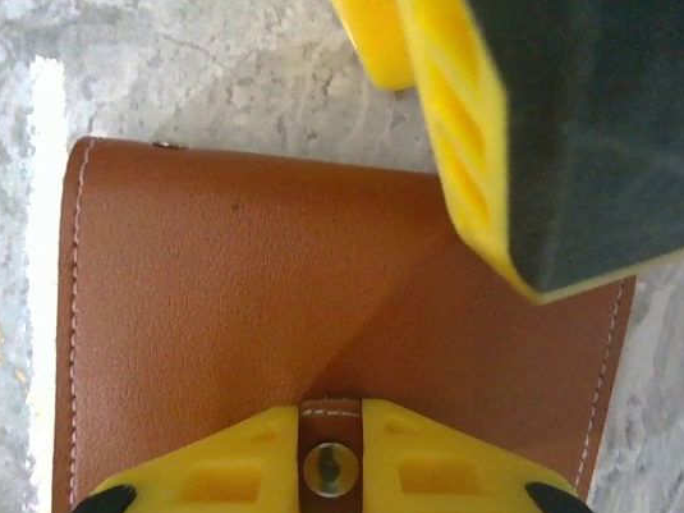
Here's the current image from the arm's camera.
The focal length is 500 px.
Q: Determine the distance from the spot at pixel (463, 352) to the spot at pixel (352, 82).
A) 124 millimetres
B) 31 millimetres
C) 62 millimetres
A: C
Q: What's the z-distance of the spot at pixel (352, 82) from the camera?
A) 109 millimetres
B) 72 millimetres
A: A
Q: Tell me how far into the scene the spot at pixel (146, 422) sits, measured from the camera.
A) 89 millimetres
B) 157 millimetres
C) 50 millimetres
D) 279 millimetres
A: A
Q: So how far away from us is the spot at pixel (577, 430) in this picture?
A) 19 millimetres
B) 57 millimetres
C) 33 millimetres
D) 99 millimetres
A: D
Q: Need depth of the spot at pixel (99, 444) from the camera.
A) 62 millimetres
B) 89 millimetres
A: B
Q: What's the depth to the spot at pixel (414, 233)?
A) 90 millimetres
B) 49 millimetres
A: A
Q: distance from the spot at pixel (99, 444) to the spot at pixel (146, 422)? [millimetres] Roughly is fine.
A: 9 millimetres
Q: In this picture, how far from the camera is the spot at pixel (432, 307)?
A) 186 millimetres
B) 92 millimetres
A: B
